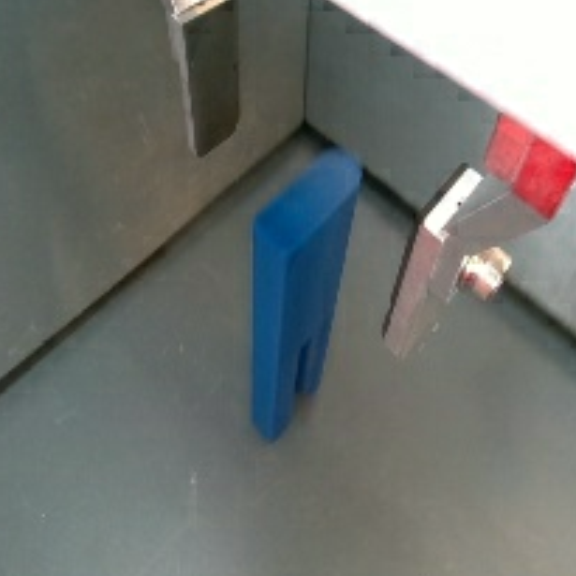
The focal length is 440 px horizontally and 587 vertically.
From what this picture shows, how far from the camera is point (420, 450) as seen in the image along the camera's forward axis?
20.5 cm

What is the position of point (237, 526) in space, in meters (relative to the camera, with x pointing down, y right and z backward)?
(0.076, -0.021, -0.183)

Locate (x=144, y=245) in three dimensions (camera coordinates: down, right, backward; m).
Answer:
(-0.017, -0.078, -0.238)

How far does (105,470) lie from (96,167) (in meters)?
0.113

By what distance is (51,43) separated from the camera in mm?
208

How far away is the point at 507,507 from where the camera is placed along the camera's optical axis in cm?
19.5

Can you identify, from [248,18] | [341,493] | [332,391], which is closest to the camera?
[341,493]

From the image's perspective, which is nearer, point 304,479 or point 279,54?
point 304,479

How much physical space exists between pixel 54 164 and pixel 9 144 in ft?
0.064

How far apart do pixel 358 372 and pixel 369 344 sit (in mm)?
15

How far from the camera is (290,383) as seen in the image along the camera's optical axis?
180mm

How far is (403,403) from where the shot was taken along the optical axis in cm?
21.6

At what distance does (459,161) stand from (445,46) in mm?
199

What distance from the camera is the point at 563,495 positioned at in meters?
0.199

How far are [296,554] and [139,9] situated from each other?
8.54 inches

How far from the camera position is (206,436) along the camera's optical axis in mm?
201

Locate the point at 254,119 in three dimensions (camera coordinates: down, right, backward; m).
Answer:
(-0.079, -0.021, -0.278)

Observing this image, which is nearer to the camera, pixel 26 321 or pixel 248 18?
pixel 26 321

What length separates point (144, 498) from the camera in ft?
0.608

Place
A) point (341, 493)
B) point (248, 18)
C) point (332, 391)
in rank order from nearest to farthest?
1. point (341, 493)
2. point (332, 391)
3. point (248, 18)

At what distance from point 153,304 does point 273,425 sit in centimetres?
8.8

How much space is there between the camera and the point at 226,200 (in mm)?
275

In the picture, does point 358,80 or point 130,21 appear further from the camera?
point 358,80
